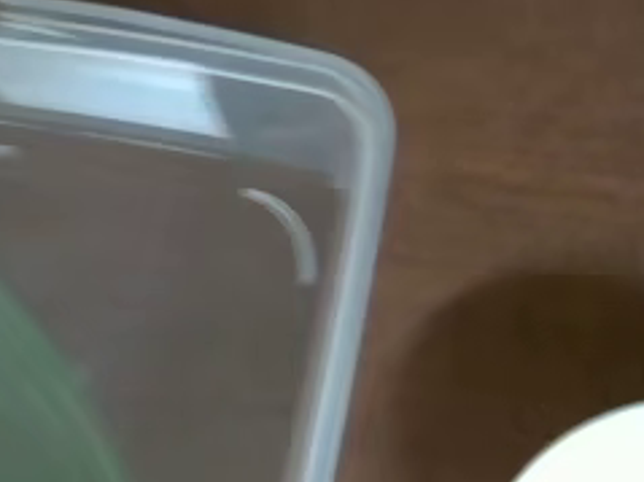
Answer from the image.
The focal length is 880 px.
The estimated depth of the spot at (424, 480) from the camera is 29.9cm.
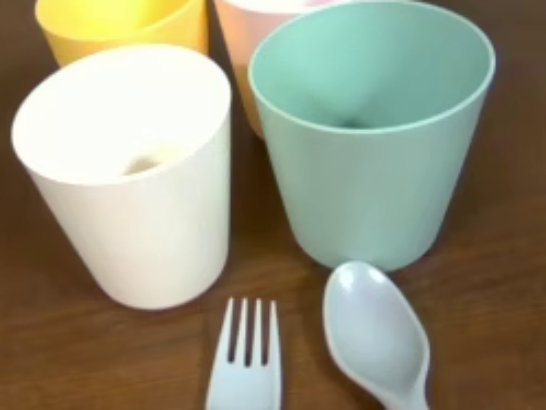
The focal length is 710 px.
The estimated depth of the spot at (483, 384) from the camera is 25.5cm.
